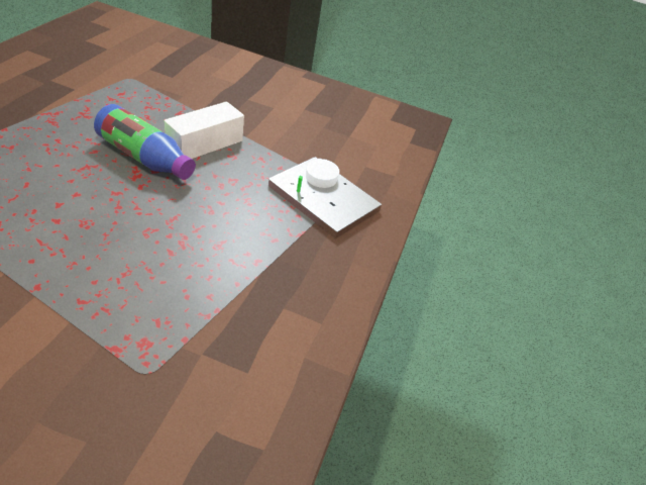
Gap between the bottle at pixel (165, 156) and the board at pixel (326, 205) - 0.10m
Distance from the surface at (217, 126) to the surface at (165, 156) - 0.10m
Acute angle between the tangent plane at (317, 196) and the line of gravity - 89°
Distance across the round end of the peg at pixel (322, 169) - 0.05m
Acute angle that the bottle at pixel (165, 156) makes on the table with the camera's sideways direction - 35°
